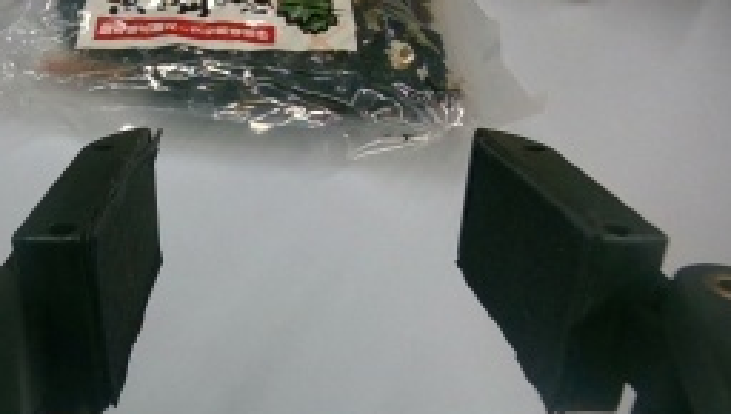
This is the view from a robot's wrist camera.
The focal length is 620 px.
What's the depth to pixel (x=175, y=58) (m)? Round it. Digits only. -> 0.25
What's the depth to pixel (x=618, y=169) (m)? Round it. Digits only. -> 0.30
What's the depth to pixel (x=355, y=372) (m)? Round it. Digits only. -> 0.21
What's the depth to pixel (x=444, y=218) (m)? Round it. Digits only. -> 0.26
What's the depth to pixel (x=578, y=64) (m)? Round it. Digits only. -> 0.35
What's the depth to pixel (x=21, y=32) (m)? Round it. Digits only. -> 0.25
